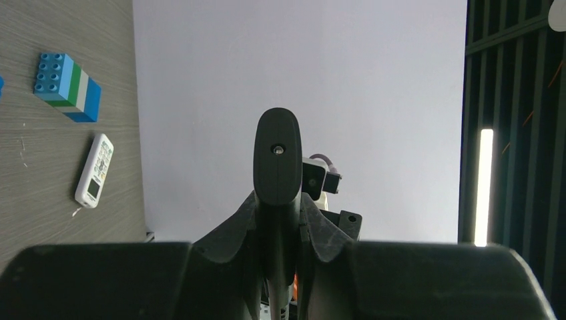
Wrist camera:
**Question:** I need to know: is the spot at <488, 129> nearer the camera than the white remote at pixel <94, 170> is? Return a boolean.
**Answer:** false

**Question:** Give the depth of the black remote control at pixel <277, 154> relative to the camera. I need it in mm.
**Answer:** 85 millimetres

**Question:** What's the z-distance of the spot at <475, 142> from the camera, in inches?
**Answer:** 89.3 inches

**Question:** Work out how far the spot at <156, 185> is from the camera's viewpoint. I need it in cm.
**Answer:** 78.5 centimetres

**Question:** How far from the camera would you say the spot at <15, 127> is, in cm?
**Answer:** 35.4 centimetres

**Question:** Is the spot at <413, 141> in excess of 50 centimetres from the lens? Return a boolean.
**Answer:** true

